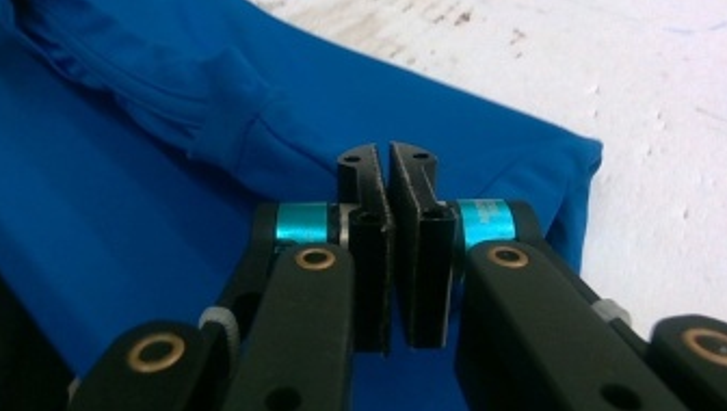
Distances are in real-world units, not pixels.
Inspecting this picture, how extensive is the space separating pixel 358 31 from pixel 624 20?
15.3cm

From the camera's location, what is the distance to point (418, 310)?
92mm

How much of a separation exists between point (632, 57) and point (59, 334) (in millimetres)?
285

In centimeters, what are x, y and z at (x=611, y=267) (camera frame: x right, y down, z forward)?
(8.5, 2.1, 16.7)

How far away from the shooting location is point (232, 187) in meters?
0.18

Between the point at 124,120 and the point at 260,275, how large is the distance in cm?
15.7

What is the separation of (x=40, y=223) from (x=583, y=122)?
229mm

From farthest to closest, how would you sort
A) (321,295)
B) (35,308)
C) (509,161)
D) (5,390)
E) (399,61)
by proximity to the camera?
(5,390), (399,61), (509,161), (35,308), (321,295)

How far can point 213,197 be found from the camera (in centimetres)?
17.6

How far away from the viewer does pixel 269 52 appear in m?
0.23

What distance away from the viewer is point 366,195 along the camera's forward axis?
9.7 cm

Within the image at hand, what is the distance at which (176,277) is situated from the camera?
15.5cm

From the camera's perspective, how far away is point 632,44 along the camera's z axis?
10.14 inches

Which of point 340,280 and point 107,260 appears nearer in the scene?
point 340,280

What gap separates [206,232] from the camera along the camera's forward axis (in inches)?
6.56

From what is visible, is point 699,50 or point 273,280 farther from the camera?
point 699,50

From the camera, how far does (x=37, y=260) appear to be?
15.9 centimetres

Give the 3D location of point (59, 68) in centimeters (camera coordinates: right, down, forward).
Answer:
(-14.2, -6.4, 20.7)

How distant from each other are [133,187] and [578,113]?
0.644ft

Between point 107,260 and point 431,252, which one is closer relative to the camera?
point 431,252

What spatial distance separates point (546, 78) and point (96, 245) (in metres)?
0.21

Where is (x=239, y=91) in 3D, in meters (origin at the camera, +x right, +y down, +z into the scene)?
(-0.046, -0.042, 0.170)

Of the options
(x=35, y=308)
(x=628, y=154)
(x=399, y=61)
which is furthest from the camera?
(x=399, y=61)
